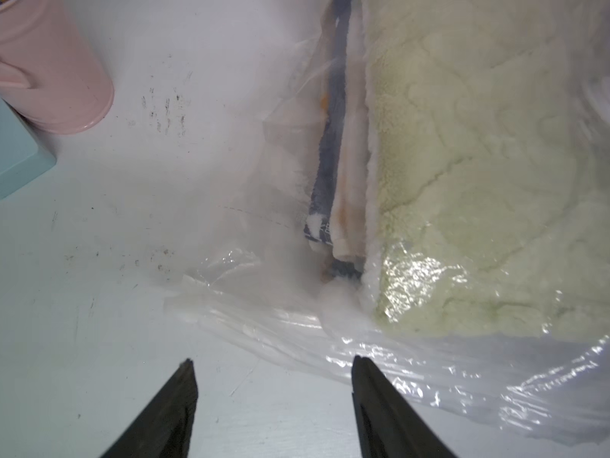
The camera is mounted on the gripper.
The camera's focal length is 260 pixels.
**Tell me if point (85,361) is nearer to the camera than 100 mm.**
No

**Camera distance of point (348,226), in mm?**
182

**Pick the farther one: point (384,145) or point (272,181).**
point (272,181)

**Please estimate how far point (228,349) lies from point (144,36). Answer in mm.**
349

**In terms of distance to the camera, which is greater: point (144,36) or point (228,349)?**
point (144,36)

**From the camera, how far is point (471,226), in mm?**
165

